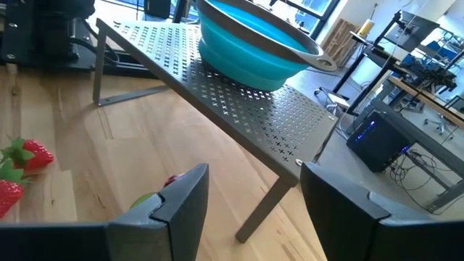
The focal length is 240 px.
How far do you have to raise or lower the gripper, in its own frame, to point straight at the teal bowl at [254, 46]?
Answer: Up by 2 inches.
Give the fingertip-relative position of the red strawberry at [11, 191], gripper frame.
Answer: Left by 9 inches, down by 3 inches, forward by 3 inches.
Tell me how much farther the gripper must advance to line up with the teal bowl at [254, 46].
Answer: About 7 inches.
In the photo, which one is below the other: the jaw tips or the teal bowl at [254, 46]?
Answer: The jaw tips.
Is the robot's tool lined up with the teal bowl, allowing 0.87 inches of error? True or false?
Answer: False.
